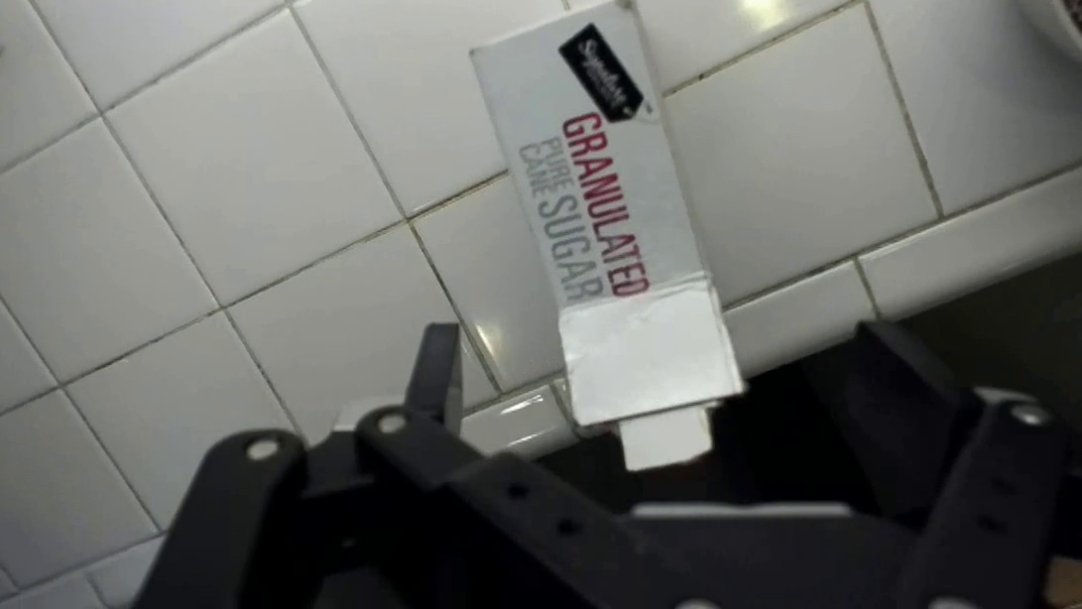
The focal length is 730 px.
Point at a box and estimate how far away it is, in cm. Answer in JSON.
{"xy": [566, 79], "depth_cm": 16.3}
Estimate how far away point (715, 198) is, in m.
0.331
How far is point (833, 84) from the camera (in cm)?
31.3
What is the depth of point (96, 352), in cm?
38.3
